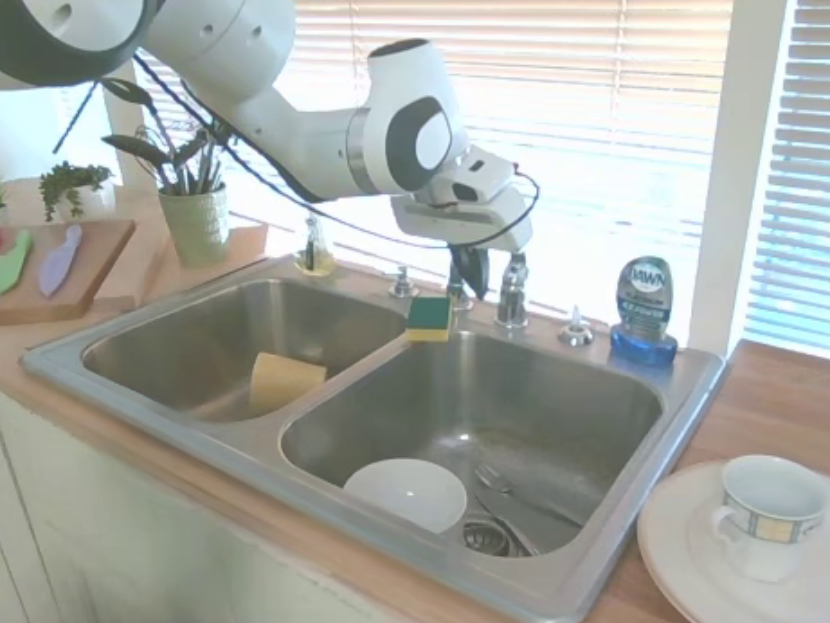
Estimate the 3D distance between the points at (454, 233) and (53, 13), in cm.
57.4
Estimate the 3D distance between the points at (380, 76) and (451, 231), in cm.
22.1
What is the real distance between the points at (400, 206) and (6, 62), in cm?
58.2
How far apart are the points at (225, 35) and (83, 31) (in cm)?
15.6
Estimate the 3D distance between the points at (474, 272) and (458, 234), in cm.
6.6
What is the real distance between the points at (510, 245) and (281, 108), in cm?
29.2
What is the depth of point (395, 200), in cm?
90.6
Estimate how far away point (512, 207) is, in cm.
79.8
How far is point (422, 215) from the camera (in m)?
0.890
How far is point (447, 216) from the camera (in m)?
0.863
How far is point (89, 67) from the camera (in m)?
0.364
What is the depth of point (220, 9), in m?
0.477
